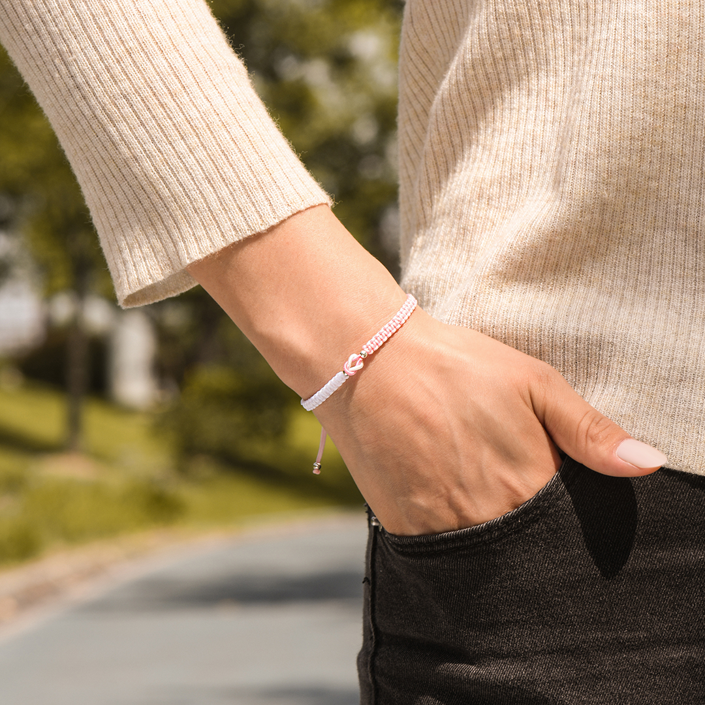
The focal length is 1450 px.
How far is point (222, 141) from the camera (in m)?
0.55
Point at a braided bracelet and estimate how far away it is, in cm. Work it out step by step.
Position in the image: (356, 367)
Edge pixels: (314, 472), (410, 294)
Size in the image = √((410 − 314)² + (472 − 294)²) = 202 px
Real size ≈ 7.6 cm
Depth = focal length × real size / size in the image = 1450 × 7.6 / 202 = 54.6 cm
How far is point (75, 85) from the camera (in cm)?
54.9
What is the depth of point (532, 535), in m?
0.53
